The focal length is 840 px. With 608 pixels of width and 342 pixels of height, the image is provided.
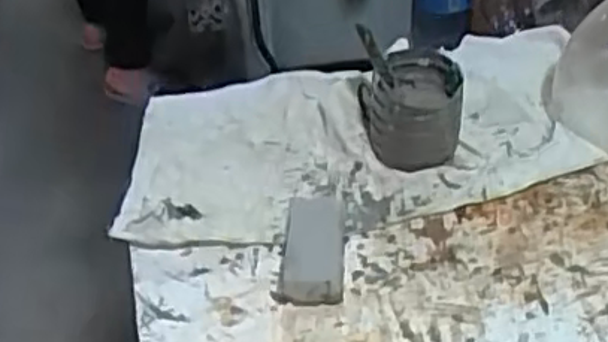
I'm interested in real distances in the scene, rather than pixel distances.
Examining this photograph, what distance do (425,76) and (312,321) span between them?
0.208m

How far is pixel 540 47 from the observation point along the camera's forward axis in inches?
26.91

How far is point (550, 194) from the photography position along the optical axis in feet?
1.846

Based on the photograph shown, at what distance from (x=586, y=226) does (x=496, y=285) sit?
8.2cm

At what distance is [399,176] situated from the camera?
578mm

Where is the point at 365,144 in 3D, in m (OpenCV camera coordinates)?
(0.045, -0.019, 0.605)

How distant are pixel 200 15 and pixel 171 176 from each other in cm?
74.7

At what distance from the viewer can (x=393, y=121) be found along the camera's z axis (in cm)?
57.3

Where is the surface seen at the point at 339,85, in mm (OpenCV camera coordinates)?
(28, -64, 642)

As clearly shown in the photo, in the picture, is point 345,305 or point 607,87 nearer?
point 345,305

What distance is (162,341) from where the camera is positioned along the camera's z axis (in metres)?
0.495

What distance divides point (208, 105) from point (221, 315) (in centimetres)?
21.6

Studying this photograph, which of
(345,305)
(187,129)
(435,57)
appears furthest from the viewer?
(187,129)

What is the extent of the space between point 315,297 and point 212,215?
0.332 feet

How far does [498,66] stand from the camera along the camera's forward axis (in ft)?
2.218

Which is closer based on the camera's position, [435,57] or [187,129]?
[435,57]

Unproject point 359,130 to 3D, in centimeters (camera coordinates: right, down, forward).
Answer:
(4.1, -2.9, 61.6)

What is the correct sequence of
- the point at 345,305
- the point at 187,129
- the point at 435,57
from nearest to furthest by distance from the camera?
1. the point at 345,305
2. the point at 435,57
3. the point at 187,129

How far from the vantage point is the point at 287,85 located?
2.175 ft

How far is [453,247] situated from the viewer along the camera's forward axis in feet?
1.757

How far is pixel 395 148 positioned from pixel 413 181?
0.102ft

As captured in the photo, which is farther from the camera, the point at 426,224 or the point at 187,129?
the point at 187,129

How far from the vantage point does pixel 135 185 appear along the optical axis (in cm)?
58.6
